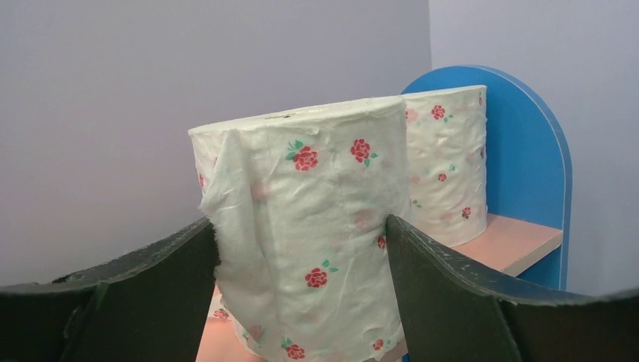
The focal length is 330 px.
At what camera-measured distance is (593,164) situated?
428 millimetres

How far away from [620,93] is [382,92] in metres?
0.291

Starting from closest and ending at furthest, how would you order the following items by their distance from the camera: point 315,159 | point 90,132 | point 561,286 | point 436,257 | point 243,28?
1. point 436,257
2. point 315,159
3. point 561,286
4. point 90,132
5. point 243,28

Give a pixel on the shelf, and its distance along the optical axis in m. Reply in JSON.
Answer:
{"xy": [527, 158], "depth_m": 0.257}

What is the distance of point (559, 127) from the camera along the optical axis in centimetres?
24.1

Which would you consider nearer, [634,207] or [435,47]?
[634,207]

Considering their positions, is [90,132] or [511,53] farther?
[511,53]

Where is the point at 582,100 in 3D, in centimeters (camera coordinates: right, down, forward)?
(34.5, -10.8, 42.1)

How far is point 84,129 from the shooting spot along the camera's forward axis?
0.989 ft

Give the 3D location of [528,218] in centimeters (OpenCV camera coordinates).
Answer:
(17.5, 2.9, 26.8)

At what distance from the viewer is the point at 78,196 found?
0.305 metres

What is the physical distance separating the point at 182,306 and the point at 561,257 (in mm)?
281

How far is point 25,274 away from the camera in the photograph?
28.8 centimetres

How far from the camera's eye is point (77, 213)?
0.306 metres

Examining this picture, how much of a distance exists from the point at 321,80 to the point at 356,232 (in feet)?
1.120

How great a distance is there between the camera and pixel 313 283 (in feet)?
0.456

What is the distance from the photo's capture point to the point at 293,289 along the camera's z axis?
5.52 inches

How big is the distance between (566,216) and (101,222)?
1.352ft
